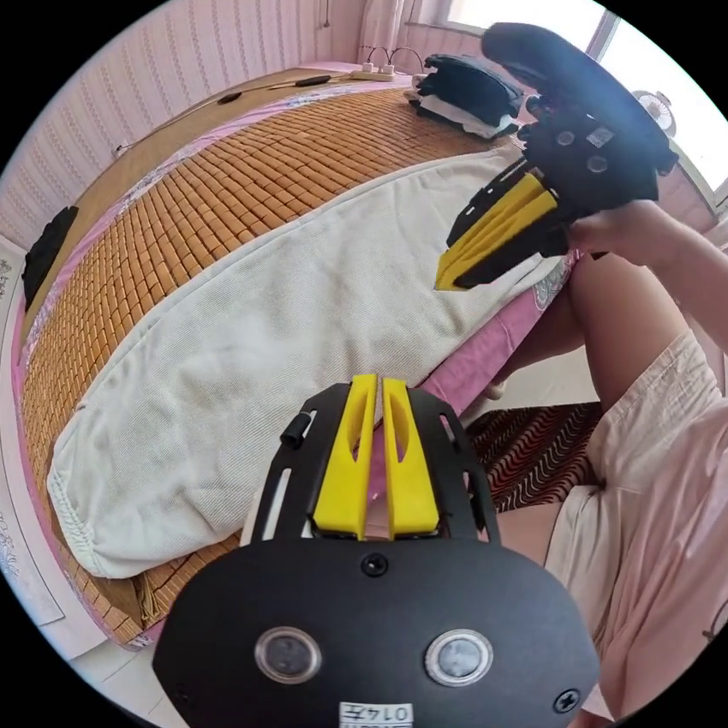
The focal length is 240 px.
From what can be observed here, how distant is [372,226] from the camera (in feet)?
1.119

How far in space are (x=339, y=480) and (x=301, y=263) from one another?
33.0 cm

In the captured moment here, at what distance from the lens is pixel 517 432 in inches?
20.48

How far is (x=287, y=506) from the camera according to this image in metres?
0.062

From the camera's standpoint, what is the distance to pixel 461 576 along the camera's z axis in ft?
0.126

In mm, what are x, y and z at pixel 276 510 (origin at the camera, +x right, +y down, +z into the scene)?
(-27, 43, 61)

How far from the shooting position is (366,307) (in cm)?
29.9

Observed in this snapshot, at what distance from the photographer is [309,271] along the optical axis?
1.072 ft

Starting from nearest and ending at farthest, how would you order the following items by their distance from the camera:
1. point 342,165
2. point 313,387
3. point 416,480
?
point 416,480 < point 313,387 < point 342,165

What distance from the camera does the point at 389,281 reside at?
0.312m

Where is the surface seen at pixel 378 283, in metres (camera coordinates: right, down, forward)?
(0.018, -0.108, 0.311)

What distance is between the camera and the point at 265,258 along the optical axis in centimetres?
32.6

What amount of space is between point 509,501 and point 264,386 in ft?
1.524

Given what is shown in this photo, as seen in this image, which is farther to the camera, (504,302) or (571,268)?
(571,268)

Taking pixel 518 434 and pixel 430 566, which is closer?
pixel 430 566

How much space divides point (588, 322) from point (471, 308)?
0.330 metres

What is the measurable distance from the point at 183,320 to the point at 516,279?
48.9 centimetres

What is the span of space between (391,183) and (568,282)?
18.18 inches

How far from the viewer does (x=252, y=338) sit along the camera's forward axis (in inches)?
11.30

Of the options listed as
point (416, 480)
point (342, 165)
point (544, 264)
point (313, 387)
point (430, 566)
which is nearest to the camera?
point (430, 566)

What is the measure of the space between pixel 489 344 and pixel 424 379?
0.123 m

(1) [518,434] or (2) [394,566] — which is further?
(1) [518,434]

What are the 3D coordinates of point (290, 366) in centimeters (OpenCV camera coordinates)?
(-8.4, 0.2, 26.9)
